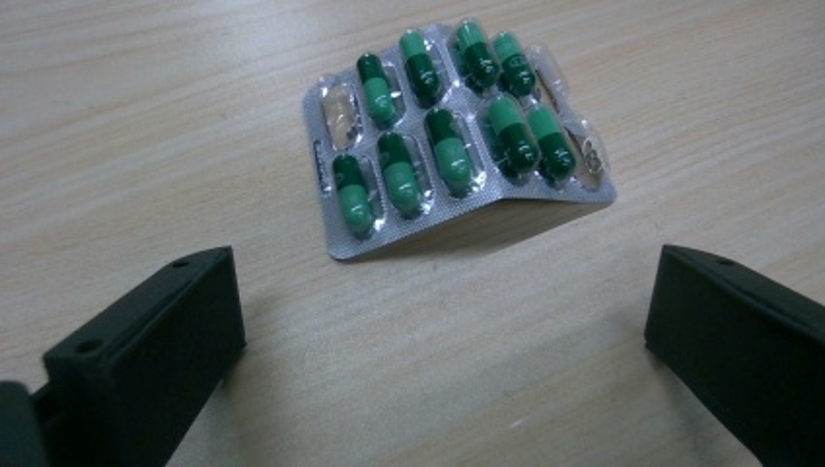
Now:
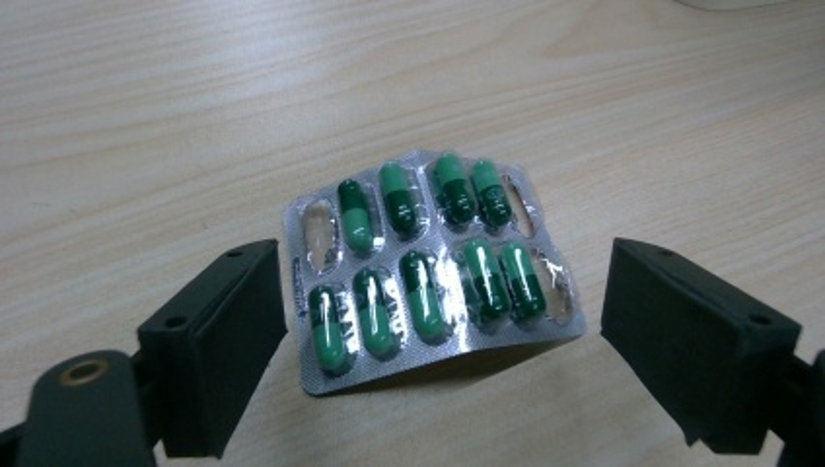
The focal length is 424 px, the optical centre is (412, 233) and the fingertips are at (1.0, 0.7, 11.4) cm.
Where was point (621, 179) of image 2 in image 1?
[647, 63]
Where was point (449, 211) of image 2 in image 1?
[472, 77]
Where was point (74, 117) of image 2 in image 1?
[88, 25]
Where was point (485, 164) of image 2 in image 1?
[506, 36]
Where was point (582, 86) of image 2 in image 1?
out of view
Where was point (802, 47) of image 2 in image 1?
out of view
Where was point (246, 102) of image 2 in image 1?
[257, 6]
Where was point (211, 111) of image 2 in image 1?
[222, 15]
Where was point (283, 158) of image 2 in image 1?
[299, 54]
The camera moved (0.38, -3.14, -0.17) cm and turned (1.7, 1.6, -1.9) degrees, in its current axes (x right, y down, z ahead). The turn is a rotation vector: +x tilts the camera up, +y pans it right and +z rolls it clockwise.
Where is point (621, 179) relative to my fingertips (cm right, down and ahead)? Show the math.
Same point in image 1: (647, 63)
Lens distortion: small
Corrected for the turn = (647, 63) rotated by (-1.7, -1.6, 1.9) degrees = (634, 87)
Disparity in y = 87 - 179 = -92 px
Pixels from centre = 87 - 233 = -146 px
Depth = (focal length * move down - pixels from centre * move ahead) / disparity = (424 * (-3.14) - (-146) * (-0.17)) / (-92) = (-1331.36 - 24.82) / (-92) = -1356.18 / (-92) = 14.7 cm
Right of the camera = (x - centre x) * depth / focal length = (621 - 412) * 14.7 / 424 = 7.2 cm
Down from the camera = (y - centre y) * depth / focal length = (179 - 233) * 14.7 / 424 = -1.9 cm
From the fingertips = (right, down, depth) - fingertips = (7.2, -1.9, 14.7) - (1.0, 0.7, 11.4) = (6.2, -2.6, 3.3) cm
Between the fingers? no
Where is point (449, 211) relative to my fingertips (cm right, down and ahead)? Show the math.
Same point in image 1: (472, 77)
Lens distortion: small
Corrected for the turn = (472, 77) rotated by (-1.7, -1.6, 1.9) degrees = (464, 94)
Disparity in y = 94 - 211 = -117 px
Pixels from centre = 94 - 233 = -139 px
Depth = (focal length * move down - pixels from centre * move ahead) / disparity = (424 * (-3.14) - (-139) * (-0.17)) / (-117) = (-1331.36 - 23.63) / (-117) = -1354.99 / (-117) = 11.6 cm
Right of the camera = (x - centre x) * depth / focal length = (449 - 412) * 11.6 / 424 = 1.0 cm
Down from the camera = (y - centre y) * depth / focal length = (211 - 233) * 11.6 / 424 = -0.6 cm
From the fingertips = (right, down, depth) - fingertips = (1.0, -0.6, 11.6) - (1.0, 0.7, 11.4) = (0.0, -1.3, 0.2) cm
Between the fingers? maybe
